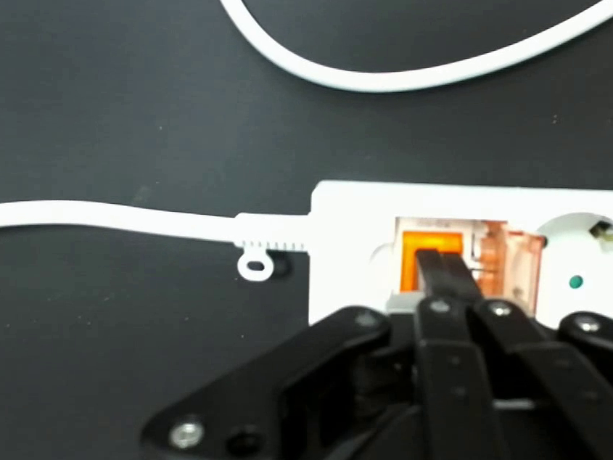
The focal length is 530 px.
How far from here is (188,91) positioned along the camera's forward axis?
20.8 centimetres

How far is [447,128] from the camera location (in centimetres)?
19.7

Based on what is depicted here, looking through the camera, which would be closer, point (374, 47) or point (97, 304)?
point (374, 47)

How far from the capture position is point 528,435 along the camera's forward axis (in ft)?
0.285

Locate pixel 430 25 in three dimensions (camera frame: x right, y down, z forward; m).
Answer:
(0.046, -0.075, 0.192)

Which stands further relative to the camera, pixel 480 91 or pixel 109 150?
pixel 109 150

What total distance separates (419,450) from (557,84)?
158mm

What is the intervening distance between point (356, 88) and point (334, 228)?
0.055m

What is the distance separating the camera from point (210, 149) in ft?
0.688

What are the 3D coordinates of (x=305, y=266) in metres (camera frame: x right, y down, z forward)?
(0.000, 0.014, 0.210)

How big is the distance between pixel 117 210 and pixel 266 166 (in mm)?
61

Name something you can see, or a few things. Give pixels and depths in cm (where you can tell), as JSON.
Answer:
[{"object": "thick white cord", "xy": [58, 214]}, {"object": "white adapter strip", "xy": [350, 210], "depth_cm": 17.6}]

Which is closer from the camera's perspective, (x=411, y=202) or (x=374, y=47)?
(x=411, y=202)

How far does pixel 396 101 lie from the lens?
19.8 cm

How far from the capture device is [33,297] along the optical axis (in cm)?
22.8

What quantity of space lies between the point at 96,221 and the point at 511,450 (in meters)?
0.178

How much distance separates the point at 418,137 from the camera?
0.653ft

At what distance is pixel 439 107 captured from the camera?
0.197m
